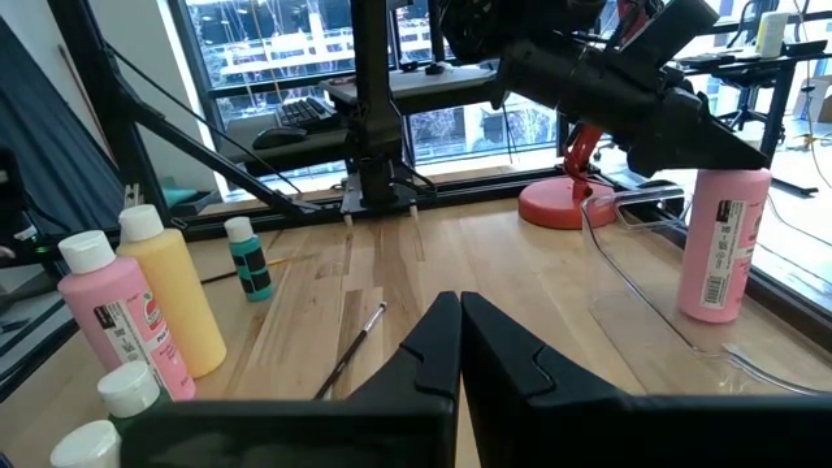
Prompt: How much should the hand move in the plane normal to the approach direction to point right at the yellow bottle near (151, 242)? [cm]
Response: left by 23 centimetres, down by 7 centimetres

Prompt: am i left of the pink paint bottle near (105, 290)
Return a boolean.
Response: false

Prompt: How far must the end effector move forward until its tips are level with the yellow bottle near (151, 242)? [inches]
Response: ~9 inches

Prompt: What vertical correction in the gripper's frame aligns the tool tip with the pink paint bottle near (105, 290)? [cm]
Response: down by 9 centimetres

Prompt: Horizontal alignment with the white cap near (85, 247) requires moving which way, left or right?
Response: left

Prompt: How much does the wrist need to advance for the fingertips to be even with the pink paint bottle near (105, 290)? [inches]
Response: ~7 inches

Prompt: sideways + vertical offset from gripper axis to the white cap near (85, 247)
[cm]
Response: left by 25 centimetres, down by 6 centimetres

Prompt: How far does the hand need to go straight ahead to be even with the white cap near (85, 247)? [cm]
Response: ~17 centimetres

